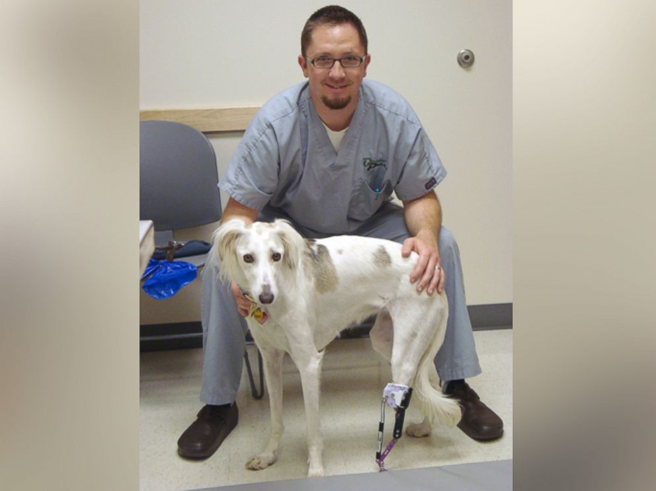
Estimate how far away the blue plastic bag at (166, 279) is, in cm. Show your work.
Edge pixels: (141, 278), (196, 278)
Physical size ~ 15.1 cm
Size in the image = 196 - 141 = 55 px
Focal length ~ 650 px
Distance from the camera = focal length * physical size / size in the image = 650 * 15.1 / 55 = 178.5 cm
